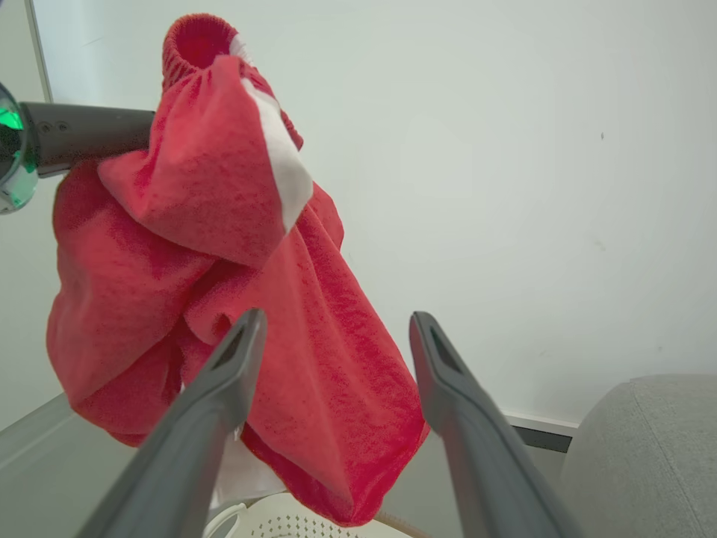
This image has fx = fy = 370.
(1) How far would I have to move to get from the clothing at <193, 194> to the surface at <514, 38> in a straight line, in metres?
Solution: About 0.614 metres apart.
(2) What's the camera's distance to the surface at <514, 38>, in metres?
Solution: That's 0.571 metres.
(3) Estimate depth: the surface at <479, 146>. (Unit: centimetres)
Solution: It's 62.9 centimetres away.
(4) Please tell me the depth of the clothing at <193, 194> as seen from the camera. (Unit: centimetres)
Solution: Its depth is about 13.1 centimetres.
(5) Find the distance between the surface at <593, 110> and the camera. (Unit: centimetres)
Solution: It's about 56.4 centimetres away.
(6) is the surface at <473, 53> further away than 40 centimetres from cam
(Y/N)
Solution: Y
